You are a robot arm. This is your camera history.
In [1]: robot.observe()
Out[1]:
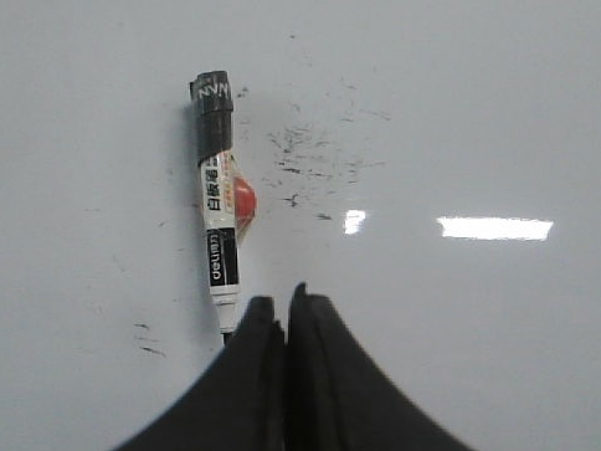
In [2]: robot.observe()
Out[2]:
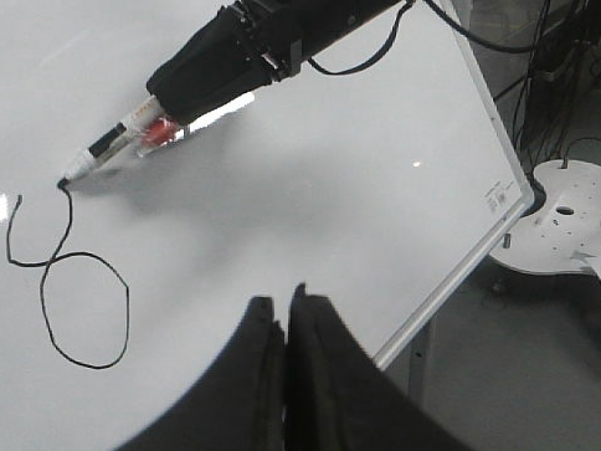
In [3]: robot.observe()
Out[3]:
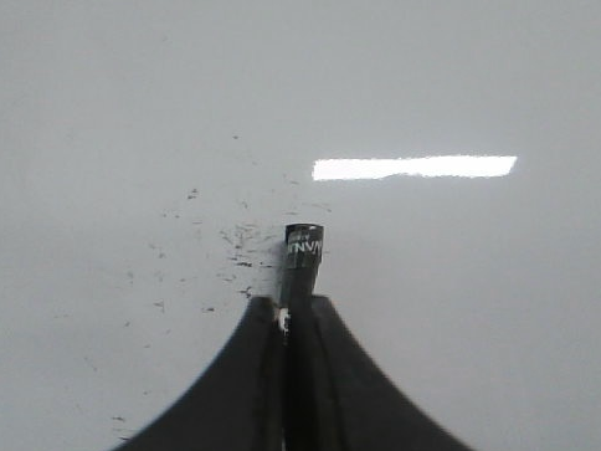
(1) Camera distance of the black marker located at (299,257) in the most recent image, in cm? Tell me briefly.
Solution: Somewhere near 35.5 cm.
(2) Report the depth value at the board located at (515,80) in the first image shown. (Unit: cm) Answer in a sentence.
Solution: The camera is 33.2 cm from the board located at (515,80) in the first image shown.
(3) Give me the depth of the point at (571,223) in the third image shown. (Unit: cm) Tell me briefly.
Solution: About 36.9 cm.
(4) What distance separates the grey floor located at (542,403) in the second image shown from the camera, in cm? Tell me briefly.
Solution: Around 149.5 cm.
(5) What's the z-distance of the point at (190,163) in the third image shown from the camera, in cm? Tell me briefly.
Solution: Looks like 35.3 cm.
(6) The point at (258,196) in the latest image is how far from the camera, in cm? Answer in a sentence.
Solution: That's 35.5 cm.
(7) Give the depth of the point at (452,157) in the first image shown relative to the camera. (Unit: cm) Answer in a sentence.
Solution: I'd estimate 33.0 cm.
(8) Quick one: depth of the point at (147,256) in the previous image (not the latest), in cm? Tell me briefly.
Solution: Roughly 43.8 cm.
